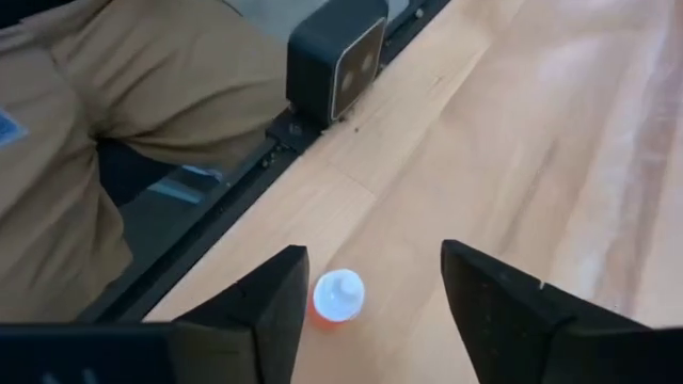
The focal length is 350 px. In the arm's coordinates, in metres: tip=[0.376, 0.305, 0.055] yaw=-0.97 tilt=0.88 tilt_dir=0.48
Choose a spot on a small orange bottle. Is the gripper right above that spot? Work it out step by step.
Small orange bottle: pixel (336, 297)
Spot straight below the gripper: (350, 291)
Error right in the image ≈ -0.011 m
Error up in the image ≈ -0.011 m
Image right, in the arm's axes = (cos(yaw), sin(yaw)) = (cos(-0.97), sin(-0.97)) = (0.565, -0.825)
Image up, in the arm's axes = (-sin(yaw), cos(yaw)) = (0.825, 0.565)
Move = error right · image right + error up · image up = -0.011 · (0.565, -0.825) + (-0.011) · (0.825, 0.565) = (-0.015, 0.003) m
New position = tip + move = (0.376, 0.305) + (-0.015, 0.003) = (0.361, 0.308) m
Distance to move = √((-0.015)² + 0.003²) = 0.015 m
Lined up (within 0.02 m)? 0.015 < 0.02, so yes
